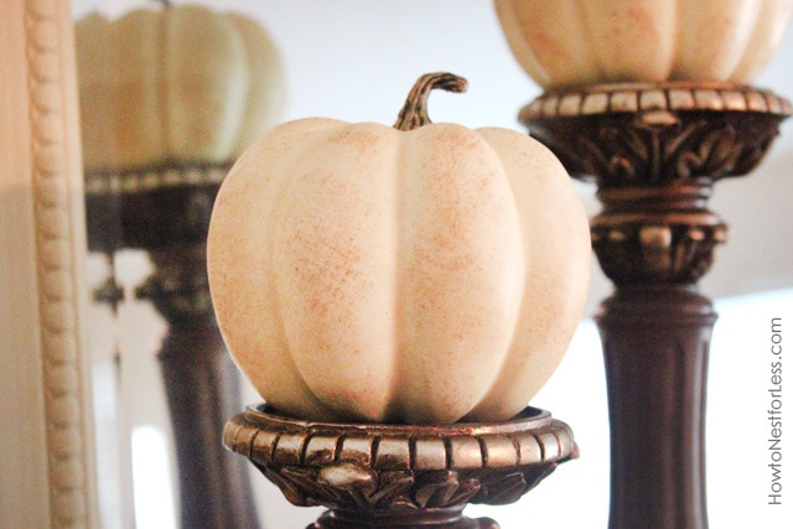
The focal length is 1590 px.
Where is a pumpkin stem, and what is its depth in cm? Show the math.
Pixel: (420, 97)
Opposite edges: (394, 128), (452, 73)
Apparent span = sqrt((452 - 394)^2 + (128 - 73)^2) = 80 px
Actual span ≈ 2.6 cm
Depth = focal length * actual span / apparent span = 1590 * 2.6 / 80 = 51.7 cm
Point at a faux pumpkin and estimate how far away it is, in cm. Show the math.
Pixel: (398, 268)
Opposite edges: (208, 264), (587, 268)
Apparent span = sqrt((587 - 208)^2 + (268 - 264)^2) = 379 px
Actual span ≈ 11.5 cm
Depth = focal length * actual span / apparent span = 1590 * 11.5 / 379 = 48.2 cm
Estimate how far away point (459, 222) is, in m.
0.468
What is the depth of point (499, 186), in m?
0.482
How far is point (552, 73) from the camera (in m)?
0.664
